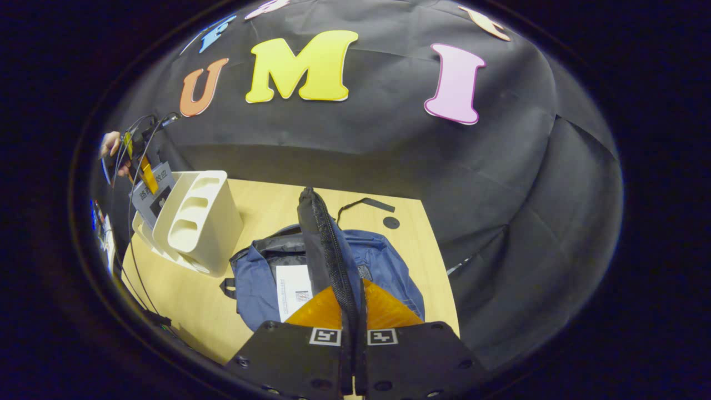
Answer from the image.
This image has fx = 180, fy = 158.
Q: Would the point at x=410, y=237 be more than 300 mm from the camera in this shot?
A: Yes.
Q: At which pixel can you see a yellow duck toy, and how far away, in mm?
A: Yellow duck toy not found.
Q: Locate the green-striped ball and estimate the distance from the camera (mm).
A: Not in view.
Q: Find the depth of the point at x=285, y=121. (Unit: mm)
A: 489
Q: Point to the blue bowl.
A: Not in frame.
